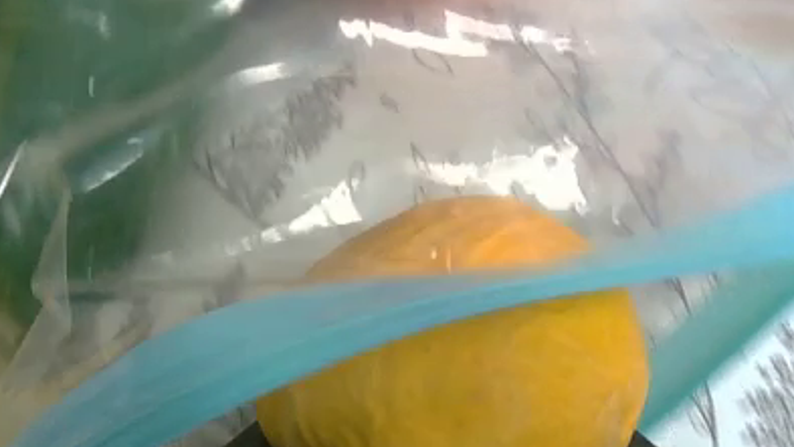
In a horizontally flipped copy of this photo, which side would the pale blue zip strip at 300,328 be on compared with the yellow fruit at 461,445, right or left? Right.
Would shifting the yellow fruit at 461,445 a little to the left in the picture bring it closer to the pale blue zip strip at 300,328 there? Yes.
